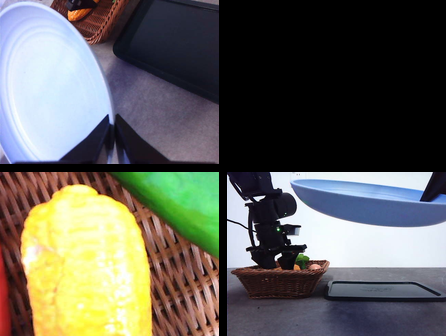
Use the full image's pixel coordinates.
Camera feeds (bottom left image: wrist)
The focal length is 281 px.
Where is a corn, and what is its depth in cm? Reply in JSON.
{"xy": [86, 312], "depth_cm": 8.4}
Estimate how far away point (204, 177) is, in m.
0.110
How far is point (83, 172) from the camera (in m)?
0.140
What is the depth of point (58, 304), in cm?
8.6
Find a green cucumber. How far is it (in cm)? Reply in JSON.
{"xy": [186, 189], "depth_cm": 11.1}
